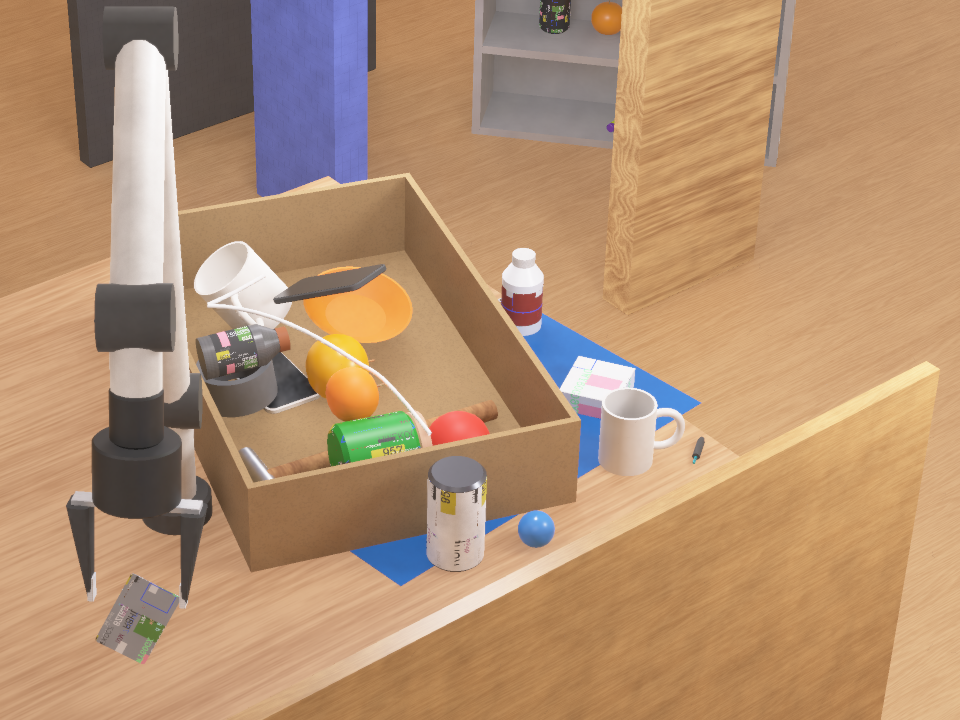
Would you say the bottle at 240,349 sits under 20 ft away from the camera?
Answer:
yep
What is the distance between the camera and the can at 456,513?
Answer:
8.5 ft
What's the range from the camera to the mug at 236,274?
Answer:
9.9 ft
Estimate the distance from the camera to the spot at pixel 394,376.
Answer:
9.7 ft
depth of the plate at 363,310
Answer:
9.9 ft
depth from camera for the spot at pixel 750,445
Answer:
12.8 ft
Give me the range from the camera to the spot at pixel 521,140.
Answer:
15.5 ft
